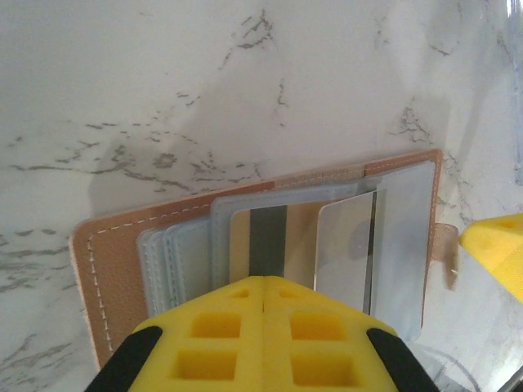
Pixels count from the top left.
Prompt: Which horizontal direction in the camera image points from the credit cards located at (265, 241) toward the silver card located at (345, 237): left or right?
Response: right

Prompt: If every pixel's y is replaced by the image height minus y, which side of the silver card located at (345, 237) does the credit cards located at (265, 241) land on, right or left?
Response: left

